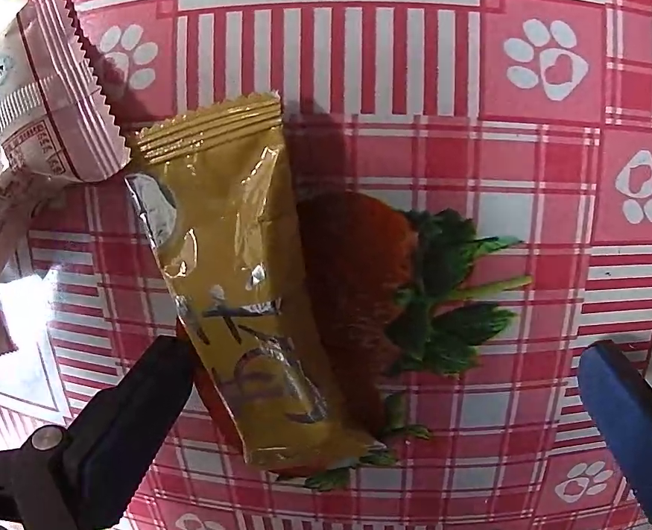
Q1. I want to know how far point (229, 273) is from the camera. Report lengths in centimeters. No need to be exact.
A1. 10 cm

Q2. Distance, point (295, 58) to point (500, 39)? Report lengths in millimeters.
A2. 48 mm

